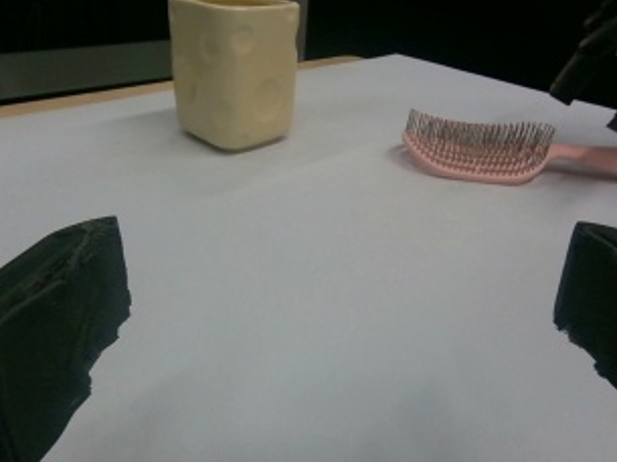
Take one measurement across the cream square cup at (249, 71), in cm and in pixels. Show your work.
Real span ≈ 10.0 cm
Edges: (172, 71), (296, 71)
Apparent span = 296 - 172 = 124 px
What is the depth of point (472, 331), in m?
0.21
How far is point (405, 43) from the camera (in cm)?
135.7
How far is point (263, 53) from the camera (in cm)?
33.1
